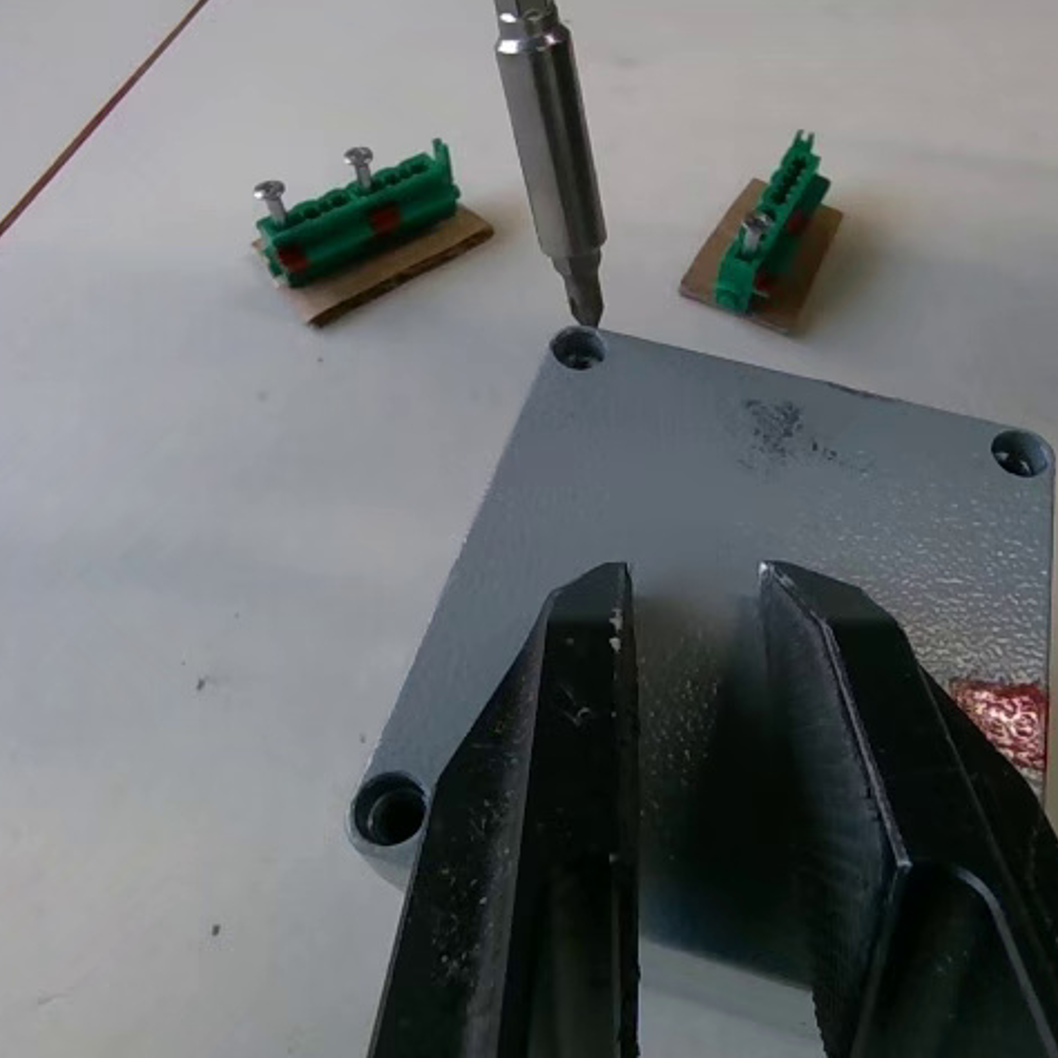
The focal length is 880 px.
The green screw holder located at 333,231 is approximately 15 millimeters in width.
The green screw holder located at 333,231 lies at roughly 196 millimeters from the camera.
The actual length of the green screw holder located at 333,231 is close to 47 millimeters.
